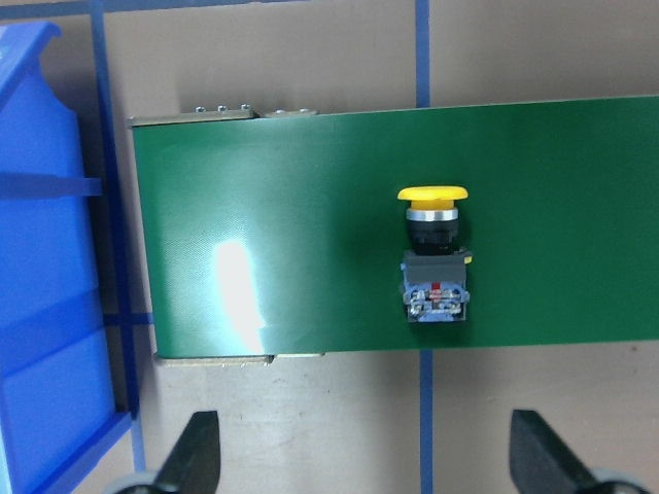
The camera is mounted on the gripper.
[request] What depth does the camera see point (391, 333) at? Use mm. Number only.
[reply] 304
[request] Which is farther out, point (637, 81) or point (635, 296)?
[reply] point (637, 81)
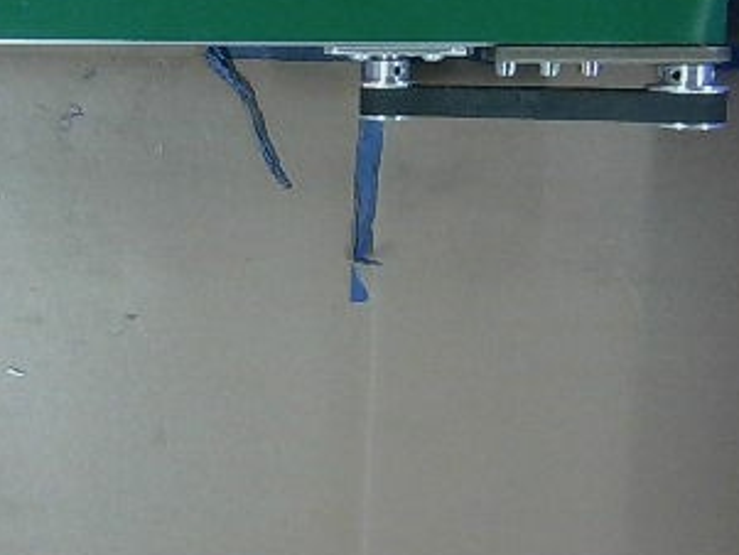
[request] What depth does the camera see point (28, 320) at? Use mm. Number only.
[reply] 458
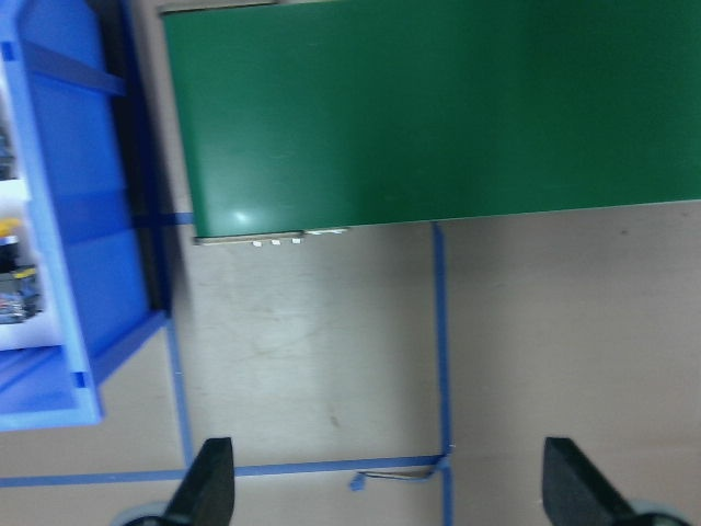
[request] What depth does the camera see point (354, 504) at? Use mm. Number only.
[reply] 484
